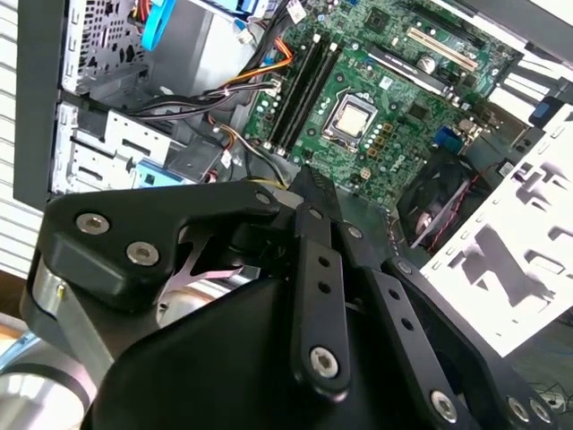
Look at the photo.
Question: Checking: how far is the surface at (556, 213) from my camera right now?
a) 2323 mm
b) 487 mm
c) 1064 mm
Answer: b

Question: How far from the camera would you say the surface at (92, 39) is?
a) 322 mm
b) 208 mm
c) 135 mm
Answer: a

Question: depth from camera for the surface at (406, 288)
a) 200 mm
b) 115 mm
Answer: b

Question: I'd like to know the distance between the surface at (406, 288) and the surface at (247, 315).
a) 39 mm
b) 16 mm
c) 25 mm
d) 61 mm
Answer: d

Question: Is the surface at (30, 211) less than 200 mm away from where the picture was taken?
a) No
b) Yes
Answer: a

